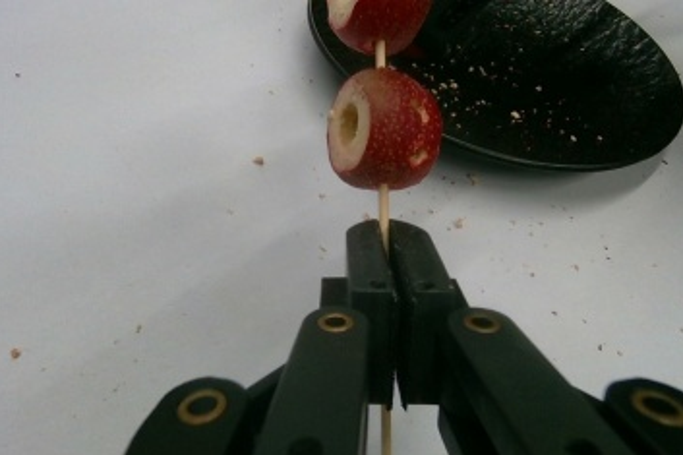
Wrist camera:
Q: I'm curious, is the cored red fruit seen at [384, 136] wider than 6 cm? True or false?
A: false
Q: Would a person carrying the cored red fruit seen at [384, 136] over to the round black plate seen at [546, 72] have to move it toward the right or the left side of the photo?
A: right
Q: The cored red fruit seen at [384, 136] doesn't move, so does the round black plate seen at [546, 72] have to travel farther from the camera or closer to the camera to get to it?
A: closer
